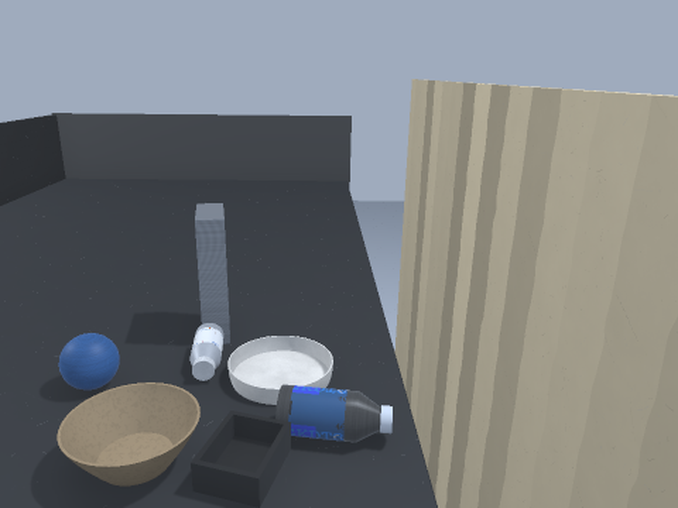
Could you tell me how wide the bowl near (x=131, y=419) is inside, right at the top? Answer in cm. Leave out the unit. 13.7
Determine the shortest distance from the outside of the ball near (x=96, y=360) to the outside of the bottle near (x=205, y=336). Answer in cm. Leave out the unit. 9.2
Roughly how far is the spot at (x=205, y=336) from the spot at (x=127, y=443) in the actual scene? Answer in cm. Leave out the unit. 19.8
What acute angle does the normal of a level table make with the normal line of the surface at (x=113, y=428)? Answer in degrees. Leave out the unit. 55
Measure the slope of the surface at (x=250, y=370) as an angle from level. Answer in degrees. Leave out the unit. 0
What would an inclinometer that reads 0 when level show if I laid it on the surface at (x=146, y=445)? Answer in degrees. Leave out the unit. 0
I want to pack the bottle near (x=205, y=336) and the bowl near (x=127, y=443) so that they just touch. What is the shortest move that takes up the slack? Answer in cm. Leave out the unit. 8.3
